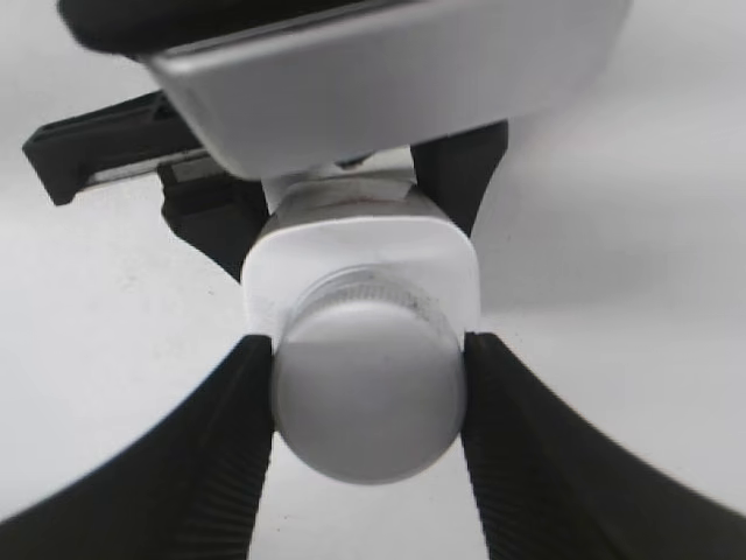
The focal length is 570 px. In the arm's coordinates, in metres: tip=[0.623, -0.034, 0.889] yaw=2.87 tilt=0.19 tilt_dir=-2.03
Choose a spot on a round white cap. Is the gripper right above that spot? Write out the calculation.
Round white cap: at (367, 391)
Where the gripper would land: (370, 378)
Gap right in the picture ≈ -0.001 m
Gap up in the picture ≈ 0.004 m
Picture right, in the arm's axes = (cos(yaw), sin(yaw)) = (cos(2.87), sin(2.87)) = (-0.963, 0.268)
Picture up, in the arm's axes = (-sin(yaw), cos(yaw)) = (-0.268, -0.963)
Move = gap right × picture right + gap up × picture up = -0.001 × (-0.963, 0.268) + 0.004 × (-0.268, -0.963) = (0.000, -0.004) m
Goal = tip + move = (0.623, -0.034) + (0.000, -0.004) = (0.623, -0.038) m
Length of the move = √(0.000² + (-0.004)²) = 0.004 m
Lined up (within 0.02 m)? 0.004 < 0.02, so yes
